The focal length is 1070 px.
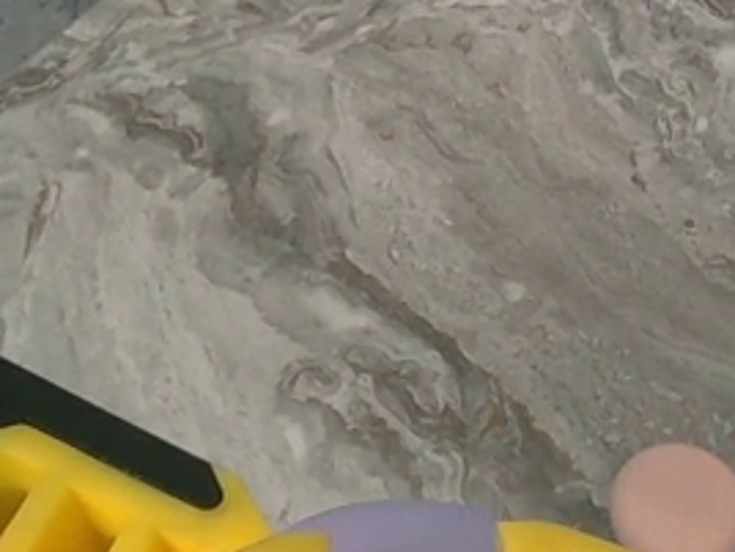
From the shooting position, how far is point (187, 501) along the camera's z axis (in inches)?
5.22

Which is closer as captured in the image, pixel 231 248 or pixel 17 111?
pixel 231 248

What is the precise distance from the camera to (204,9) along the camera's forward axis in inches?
25.70

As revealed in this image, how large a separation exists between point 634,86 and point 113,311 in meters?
0.284

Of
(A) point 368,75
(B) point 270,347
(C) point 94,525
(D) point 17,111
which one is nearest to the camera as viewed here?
(C) point 94,525

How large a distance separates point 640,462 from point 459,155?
19.3 centimetres

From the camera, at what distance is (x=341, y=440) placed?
46.3 cm

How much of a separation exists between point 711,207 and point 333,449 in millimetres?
201

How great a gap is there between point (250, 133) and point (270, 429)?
18.0 cm

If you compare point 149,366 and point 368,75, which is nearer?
point 149,366

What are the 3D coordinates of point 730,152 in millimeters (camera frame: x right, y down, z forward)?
(172, -59, 498)

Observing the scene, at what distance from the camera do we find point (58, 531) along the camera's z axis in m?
0.129

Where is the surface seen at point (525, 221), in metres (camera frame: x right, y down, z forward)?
(0.075, -0.027, 0.505)

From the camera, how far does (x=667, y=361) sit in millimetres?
446

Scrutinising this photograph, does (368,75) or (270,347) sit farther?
(368,75)

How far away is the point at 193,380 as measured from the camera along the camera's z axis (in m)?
0.499

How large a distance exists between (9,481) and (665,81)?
461 millimetres

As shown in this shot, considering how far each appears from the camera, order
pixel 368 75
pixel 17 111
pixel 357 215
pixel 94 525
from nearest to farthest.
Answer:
pixel 94 525 < pixel 357 215 < pixel 368 75 < pixel 17 111

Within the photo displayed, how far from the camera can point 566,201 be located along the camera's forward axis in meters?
0.505

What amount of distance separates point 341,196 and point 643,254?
6.04 inches

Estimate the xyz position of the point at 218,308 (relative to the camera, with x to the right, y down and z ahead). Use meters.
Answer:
(-0.071, 0.015, 0.518)

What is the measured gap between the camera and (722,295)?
45.7 cm

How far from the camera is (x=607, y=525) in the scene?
0.415 m
